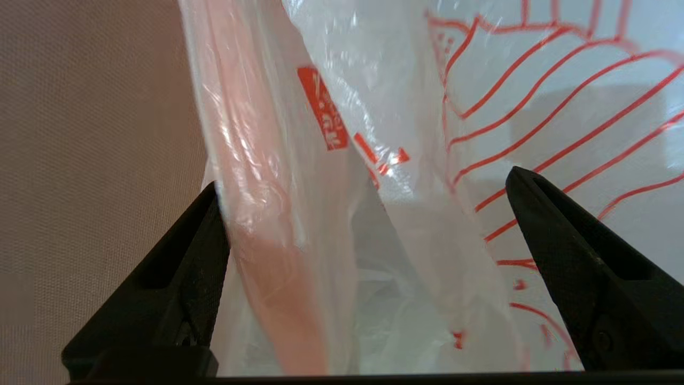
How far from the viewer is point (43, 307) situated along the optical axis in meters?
0.169

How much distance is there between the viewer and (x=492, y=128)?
7.72 inches

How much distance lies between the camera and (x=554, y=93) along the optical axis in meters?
0.189

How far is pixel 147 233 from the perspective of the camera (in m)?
0.193

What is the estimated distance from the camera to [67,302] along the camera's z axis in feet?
0.581
